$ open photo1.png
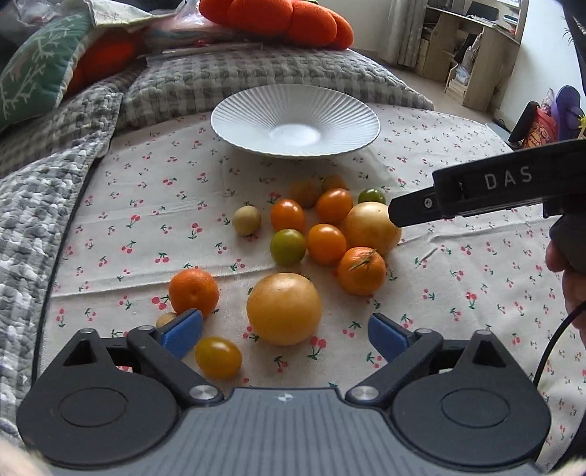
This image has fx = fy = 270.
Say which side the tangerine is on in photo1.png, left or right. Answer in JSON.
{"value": "left"}
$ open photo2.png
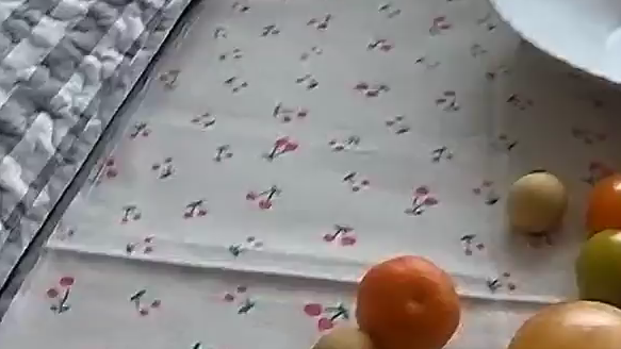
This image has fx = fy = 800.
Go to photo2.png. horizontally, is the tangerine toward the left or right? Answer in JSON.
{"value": "right"}
